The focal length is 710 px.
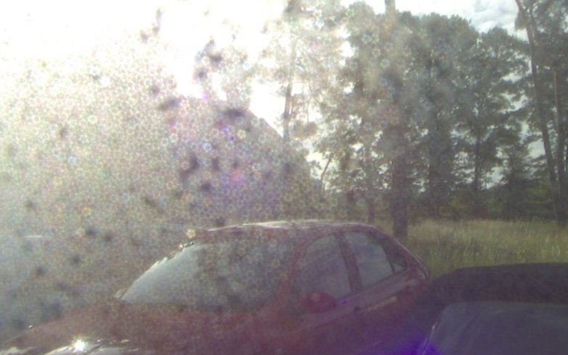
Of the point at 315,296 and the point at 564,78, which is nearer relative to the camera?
the point at 315,296

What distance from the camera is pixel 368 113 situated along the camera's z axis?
5076 centimetres

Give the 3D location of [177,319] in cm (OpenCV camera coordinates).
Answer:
(-63, 81, 413)

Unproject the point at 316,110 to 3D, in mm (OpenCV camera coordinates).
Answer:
(2658, -5296, 59692)

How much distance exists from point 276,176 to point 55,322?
5088cm

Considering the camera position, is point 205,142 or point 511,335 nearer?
point 511,335

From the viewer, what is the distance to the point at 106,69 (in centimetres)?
1276

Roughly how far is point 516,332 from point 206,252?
2.64 m

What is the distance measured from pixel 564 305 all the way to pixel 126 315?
2546 millimetres

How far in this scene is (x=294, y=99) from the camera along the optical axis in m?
57.6

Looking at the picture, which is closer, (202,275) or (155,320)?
(155,320)

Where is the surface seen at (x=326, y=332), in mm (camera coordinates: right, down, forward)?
(270, 950, 4474)

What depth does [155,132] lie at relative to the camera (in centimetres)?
1514

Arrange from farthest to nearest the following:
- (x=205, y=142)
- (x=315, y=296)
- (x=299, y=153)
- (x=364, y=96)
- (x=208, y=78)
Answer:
(x=299, y=153) → (x=364, y=96) → (x=205, y=142) → (x=208, y=78) → (x=315, y=296)

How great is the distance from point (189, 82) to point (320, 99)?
4440 centimetres

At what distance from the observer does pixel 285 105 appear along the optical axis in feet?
179

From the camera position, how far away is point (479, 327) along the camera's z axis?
3.26 m

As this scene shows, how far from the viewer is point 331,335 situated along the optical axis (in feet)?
14.8

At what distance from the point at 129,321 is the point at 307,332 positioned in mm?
1067

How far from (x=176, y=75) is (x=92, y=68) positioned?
190 cm

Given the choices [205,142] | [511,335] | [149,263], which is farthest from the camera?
[205,142]

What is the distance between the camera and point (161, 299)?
4630mm

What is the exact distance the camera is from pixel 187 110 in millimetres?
15871
